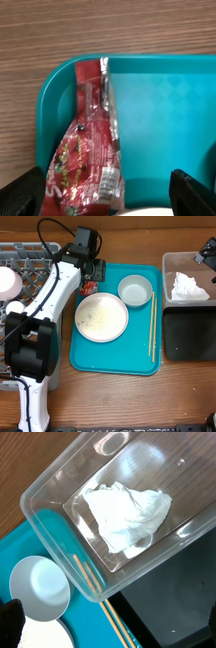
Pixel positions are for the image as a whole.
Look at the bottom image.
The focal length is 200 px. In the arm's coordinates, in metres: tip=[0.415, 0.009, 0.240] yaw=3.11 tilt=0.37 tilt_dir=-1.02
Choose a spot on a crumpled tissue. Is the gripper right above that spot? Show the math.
Crumpled tissue: pixel (126, 516)
Going straight down, the gripper lands at: (146, 543)
Offset right in the picture ≈ -0.030 m
Offset up in the picture ≈ 0.045 m
Picture right, in the arm's axes = (cos(yaw), sin(yaw)) = (cos(3.11), sin(3.11)) = (-1.000, 0.032)
Picture up, in the arm's axes = (-sin(yaw), cos(yaw)) = (-0.032, -1.000)
Move = offset right × picture right + offset up × picture up = -0.030 × (-1.000, 0.032) + 0.045 × (-0.032, -1.000) = (0.029, -0.046) m
New position = tip + move = (0.415, 0.009) + (0.029, -0.046) = (0.444, -0.037) m
Length of the move = √(0.029² + (-0.046)²) = 0.054 m
Lined up (within 0.02 m)? 0.054 ≥ 0.02, so no
